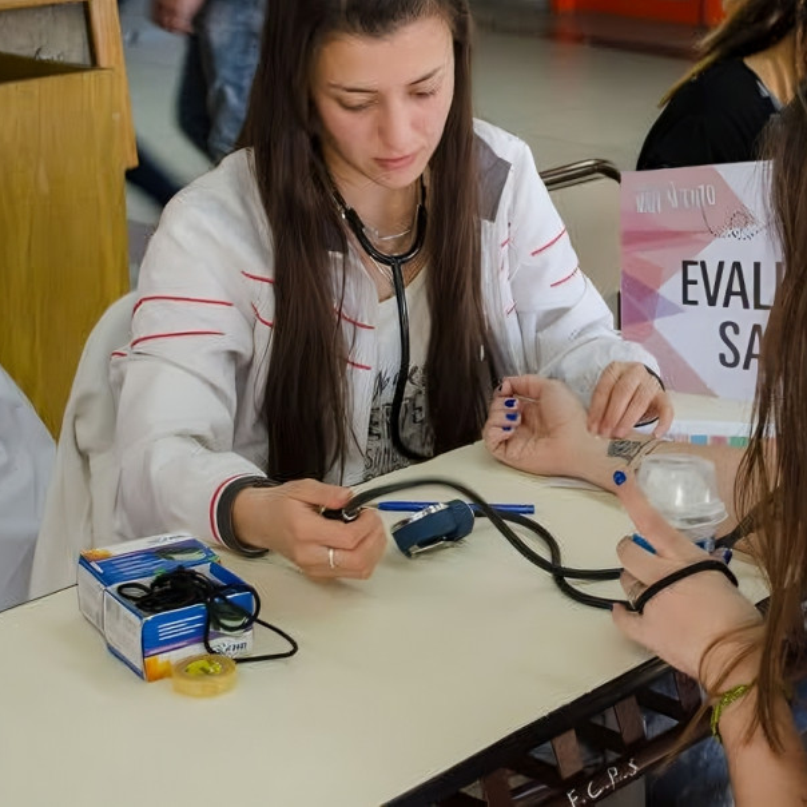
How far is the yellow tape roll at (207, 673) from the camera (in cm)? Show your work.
Opposite edges: (170, 679), (236, 673)
Physical size ≈ 5.1 cm
Apparent size = √((236 - 170)² + (679 - 673)²) = 66 px
Focal length ≈ 1670 px
Depth = focal length · physical size / apparent size = 1670 · 5.1 / 66 = 129.0 cm
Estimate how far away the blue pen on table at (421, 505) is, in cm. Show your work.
Opposite edges: (377, 505), (535, 509)
Physical size ≈ 15.5 cm
Apparent size = √((535 - 377)² + (509 - 505)²) = 158 px
Depth = focal length · physical size / apparent size = 1670 · 15.5 / 158 = 163.8 cm
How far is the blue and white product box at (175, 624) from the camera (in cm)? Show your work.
Opposite edges: (79, 608), (257, 608)
Physical size ≈ 14.2 cm
Apparent size = 257 - 79 = 178 px
Depth = focal length · physical size / apparent size = 1670 · 14.2 / 178 = 133.2 cm
